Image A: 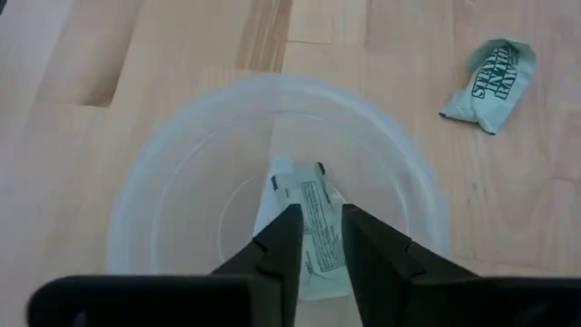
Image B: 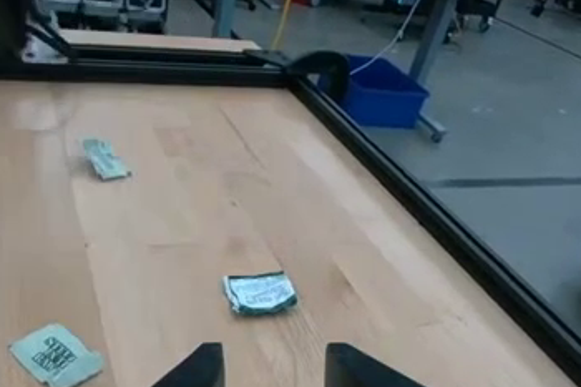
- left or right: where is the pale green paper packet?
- Left
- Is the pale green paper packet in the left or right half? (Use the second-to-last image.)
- Right
